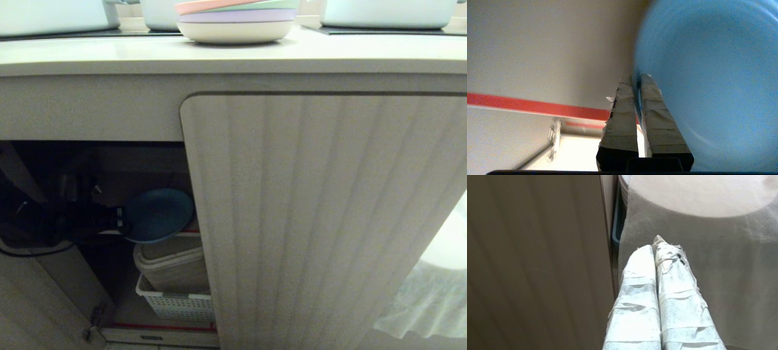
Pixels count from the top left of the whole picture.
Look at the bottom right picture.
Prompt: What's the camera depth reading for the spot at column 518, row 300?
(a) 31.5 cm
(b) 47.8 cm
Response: (b) 47.8 cm

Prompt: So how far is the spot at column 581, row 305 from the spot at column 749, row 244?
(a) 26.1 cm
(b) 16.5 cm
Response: (a) 26.1 cm

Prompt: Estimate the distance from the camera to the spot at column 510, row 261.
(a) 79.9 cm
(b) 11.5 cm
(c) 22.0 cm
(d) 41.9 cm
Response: (d) 41.9 cm

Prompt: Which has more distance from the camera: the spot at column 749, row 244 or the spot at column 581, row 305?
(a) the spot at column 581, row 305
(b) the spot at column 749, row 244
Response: (a) the spot at column 581, row 305

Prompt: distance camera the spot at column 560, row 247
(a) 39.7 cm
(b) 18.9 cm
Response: (a) 39.7 cm

